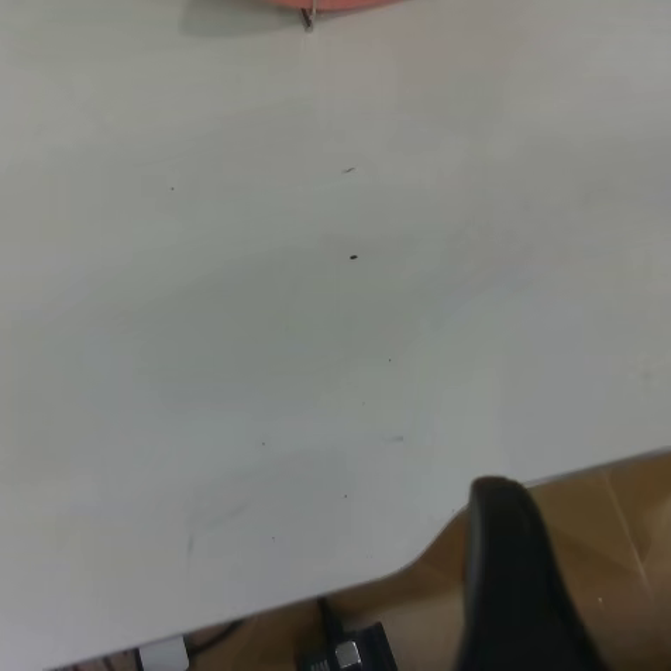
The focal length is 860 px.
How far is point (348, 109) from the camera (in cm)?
47.9
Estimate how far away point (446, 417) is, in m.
0.422
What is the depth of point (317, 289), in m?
0.446
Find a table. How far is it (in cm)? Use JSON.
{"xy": [286, 348], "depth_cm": 43.6}
